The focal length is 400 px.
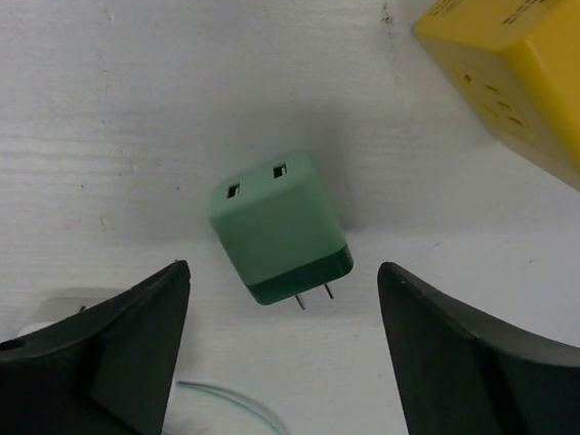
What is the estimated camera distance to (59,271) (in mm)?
169

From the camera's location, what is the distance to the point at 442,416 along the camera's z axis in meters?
0.09

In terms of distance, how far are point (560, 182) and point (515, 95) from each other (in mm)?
90

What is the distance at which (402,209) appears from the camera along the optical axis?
0.552 ft

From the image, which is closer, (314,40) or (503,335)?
(503,335)

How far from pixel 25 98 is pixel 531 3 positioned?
0.15 meters

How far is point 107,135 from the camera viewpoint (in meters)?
0.14

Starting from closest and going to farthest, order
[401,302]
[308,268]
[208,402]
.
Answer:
[401,302]
[308,268]
[208,402]

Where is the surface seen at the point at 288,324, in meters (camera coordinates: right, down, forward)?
(-0.001, 0.052, 0.194)

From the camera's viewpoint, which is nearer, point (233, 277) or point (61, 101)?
point (61, 101)

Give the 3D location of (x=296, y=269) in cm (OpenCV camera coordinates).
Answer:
(0.2, 1.9, 14.5)

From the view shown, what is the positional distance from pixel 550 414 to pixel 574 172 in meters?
0.08

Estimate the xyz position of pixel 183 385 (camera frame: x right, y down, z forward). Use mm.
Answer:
(-56, 88, 209)

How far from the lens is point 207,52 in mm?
133

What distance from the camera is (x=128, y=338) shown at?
0.09 m

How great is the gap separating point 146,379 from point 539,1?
0.13m

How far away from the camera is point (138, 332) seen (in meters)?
0.10

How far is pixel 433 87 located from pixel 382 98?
1.9 cm

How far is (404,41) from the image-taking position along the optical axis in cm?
13.6

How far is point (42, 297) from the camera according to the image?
175 millimetres

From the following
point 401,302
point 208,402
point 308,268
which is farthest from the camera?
point 208,402

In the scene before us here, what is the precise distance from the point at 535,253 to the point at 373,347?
3.52 inches

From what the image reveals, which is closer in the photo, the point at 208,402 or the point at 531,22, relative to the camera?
the point at 531,22
